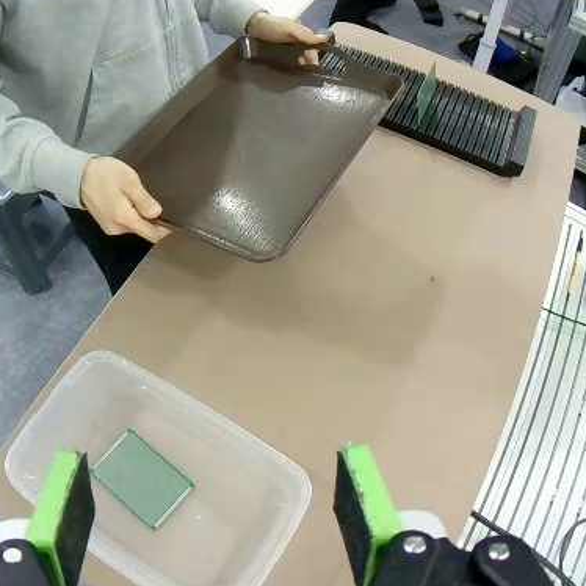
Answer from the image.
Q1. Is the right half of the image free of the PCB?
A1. yes

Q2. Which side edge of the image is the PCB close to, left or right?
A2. left

